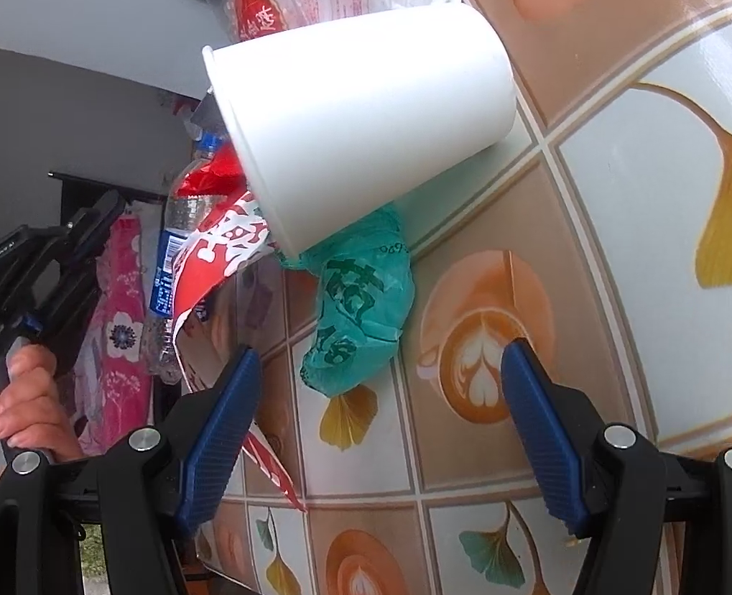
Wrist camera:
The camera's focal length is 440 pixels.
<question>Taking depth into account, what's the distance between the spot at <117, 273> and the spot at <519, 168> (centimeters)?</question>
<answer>About 238.2 cm apart.</answer>
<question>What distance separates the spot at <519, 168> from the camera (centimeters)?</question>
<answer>About 14.0 cm from the camera.</answer>
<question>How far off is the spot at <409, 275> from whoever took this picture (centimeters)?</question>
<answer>Approximately 17.3 cm.</answer>
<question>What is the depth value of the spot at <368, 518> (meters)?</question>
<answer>That's 0.191 m.</answer>
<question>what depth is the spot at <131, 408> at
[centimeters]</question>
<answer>It's about 185.7 cm away.</answer>
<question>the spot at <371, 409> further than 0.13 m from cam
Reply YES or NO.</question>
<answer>YES</answer>
